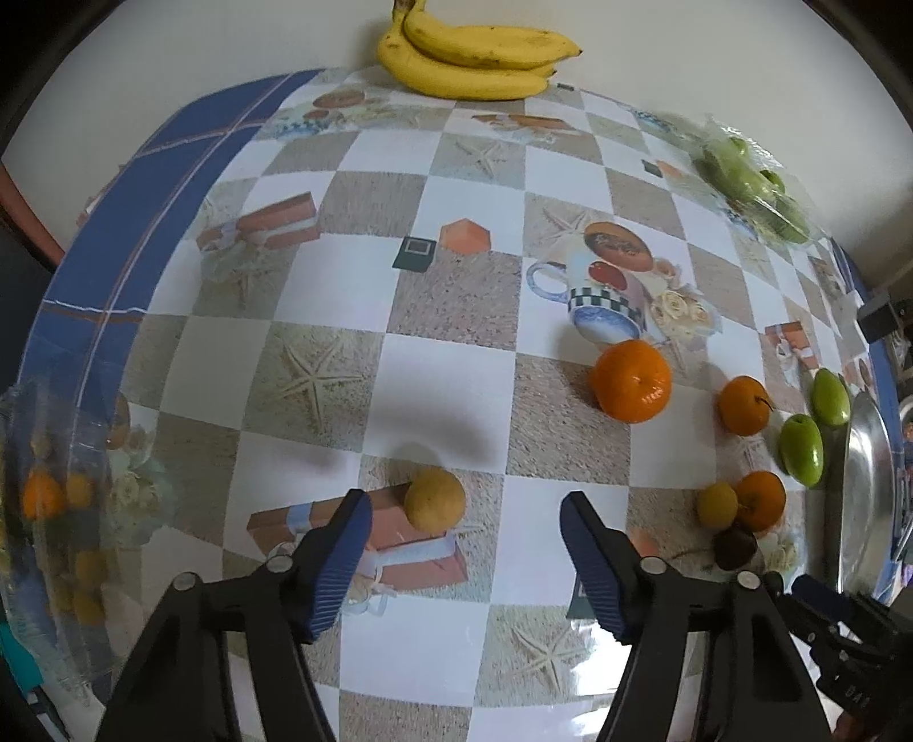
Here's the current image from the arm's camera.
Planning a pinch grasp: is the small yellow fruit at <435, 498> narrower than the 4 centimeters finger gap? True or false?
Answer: True.
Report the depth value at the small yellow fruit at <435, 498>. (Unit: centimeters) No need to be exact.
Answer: 13
